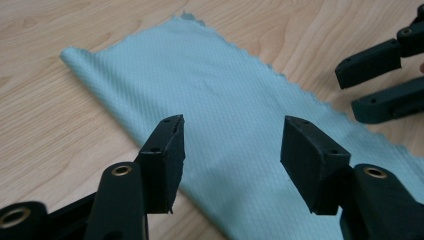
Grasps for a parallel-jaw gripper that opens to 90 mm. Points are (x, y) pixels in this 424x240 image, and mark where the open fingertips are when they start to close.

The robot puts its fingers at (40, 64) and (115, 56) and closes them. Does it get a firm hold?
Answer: No

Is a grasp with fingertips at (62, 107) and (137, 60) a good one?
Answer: No

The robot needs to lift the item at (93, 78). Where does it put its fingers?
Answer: [[39, 83], [116, 43]]

